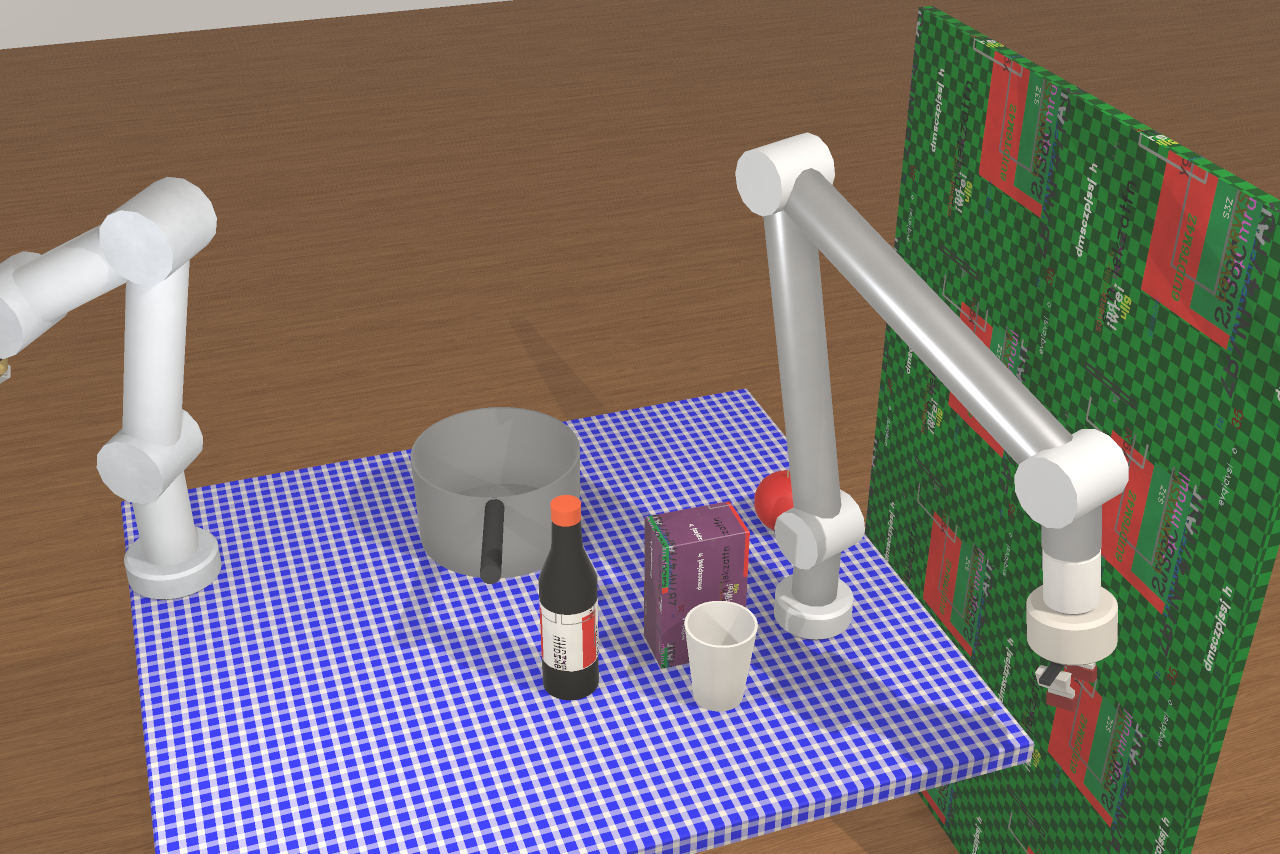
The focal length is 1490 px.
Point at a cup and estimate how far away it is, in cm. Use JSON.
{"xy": [716, 663], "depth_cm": 150.2}
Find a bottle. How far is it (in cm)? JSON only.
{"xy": [568, 608], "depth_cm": 149.5}
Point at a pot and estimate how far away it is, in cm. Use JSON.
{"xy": [492, 469], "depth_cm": 188.3}
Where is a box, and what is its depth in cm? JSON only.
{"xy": [690, 571], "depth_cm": 154.3}
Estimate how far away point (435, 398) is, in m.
3.345
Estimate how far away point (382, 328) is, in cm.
362.6
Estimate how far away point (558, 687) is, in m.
1.554
